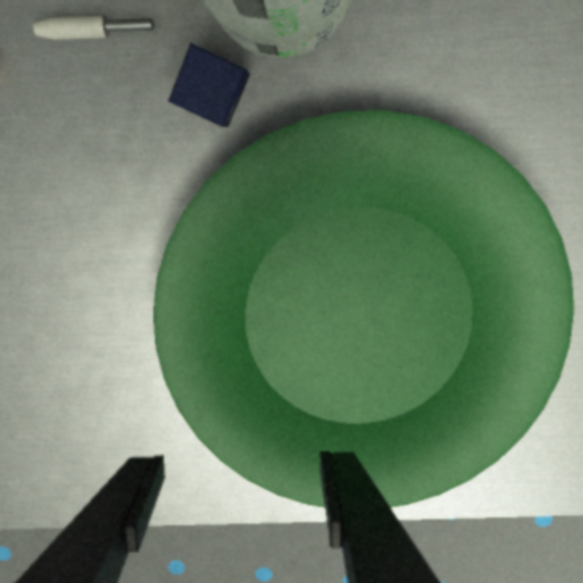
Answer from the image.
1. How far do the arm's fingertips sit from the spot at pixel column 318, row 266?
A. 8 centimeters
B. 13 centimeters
B
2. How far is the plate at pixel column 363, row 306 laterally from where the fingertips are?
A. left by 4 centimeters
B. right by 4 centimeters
B
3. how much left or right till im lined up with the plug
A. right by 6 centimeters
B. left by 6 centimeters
B
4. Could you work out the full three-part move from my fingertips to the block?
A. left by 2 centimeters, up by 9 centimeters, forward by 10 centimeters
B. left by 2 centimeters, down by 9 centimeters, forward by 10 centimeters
A
